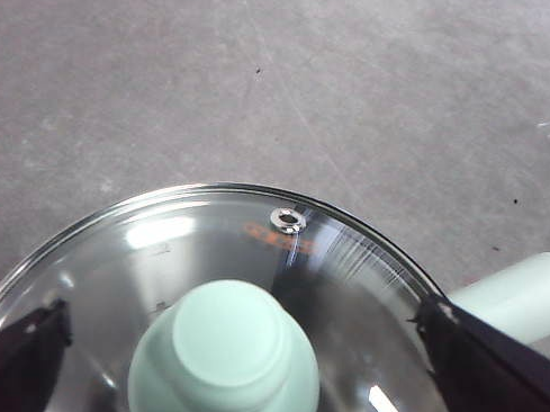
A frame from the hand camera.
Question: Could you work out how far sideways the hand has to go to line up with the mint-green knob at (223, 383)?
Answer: 6 millimetres to the left

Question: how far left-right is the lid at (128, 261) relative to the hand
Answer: 38 millimetres to the left

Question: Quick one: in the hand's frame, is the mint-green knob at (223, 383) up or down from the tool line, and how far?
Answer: 6 millimetres down

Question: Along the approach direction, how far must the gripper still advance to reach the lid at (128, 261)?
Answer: 39 millimetres

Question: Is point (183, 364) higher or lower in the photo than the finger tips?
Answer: lower

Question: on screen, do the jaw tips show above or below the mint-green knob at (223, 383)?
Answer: above

